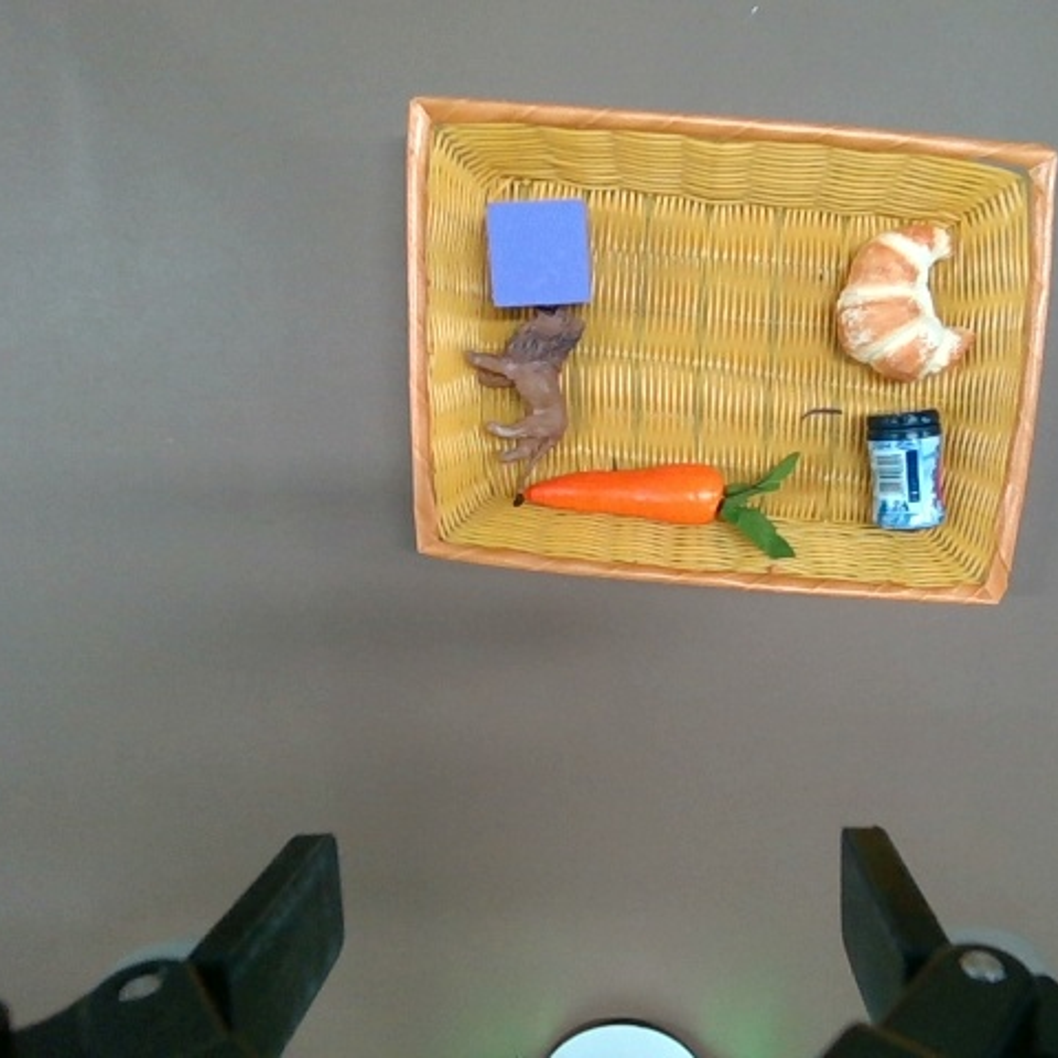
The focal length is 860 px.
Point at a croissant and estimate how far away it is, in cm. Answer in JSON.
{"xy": [900, 303], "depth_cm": 54.0}
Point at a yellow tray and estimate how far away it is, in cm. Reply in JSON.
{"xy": [1021, 375], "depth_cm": 54.2}
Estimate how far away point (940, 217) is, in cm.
56.6
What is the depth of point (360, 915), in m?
0.68
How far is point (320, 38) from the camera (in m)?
0.56
